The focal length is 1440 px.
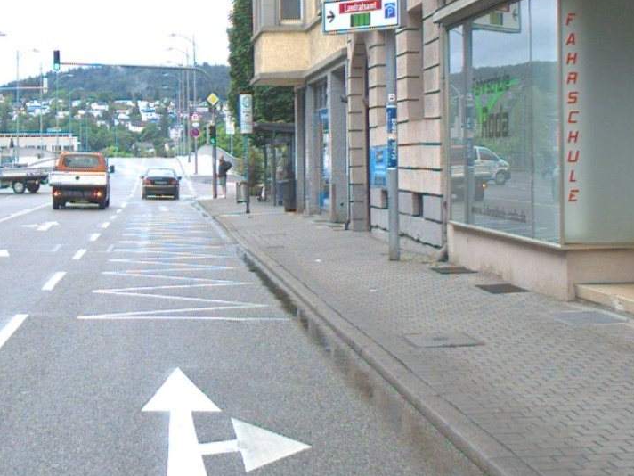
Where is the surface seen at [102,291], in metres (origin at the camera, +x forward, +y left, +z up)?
(17.99, 2.69, -0.65)

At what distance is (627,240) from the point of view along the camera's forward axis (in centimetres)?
1485

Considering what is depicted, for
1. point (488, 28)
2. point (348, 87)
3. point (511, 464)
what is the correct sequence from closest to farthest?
point (511, 464), point (488, 28), point (348, 87)

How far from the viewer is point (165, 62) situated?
207 ft

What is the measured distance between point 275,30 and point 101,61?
25440mm

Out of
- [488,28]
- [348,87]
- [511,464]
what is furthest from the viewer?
[348,87]

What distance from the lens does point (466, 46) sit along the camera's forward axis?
18889 millimetres

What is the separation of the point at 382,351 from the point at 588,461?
451 centimetres

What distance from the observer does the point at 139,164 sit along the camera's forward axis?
6402 cm

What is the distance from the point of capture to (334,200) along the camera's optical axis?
33.8 metres

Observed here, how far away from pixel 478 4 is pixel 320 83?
70.0ft

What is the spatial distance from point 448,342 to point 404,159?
38.8 feet

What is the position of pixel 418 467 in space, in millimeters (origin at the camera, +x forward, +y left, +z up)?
(8020, -547, -1192)

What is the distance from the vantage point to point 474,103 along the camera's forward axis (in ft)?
70.1

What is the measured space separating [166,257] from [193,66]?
39.3m

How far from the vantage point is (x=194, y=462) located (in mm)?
7998

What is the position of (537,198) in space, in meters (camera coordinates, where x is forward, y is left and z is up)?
(15.78, -2.37, 0.41)

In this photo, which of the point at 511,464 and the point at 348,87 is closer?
the point at 511,464

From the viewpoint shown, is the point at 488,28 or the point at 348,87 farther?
the point at 348,87

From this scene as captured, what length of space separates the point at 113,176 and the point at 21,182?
22094mm

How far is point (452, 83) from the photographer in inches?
788

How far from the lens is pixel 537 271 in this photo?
16.1 meters
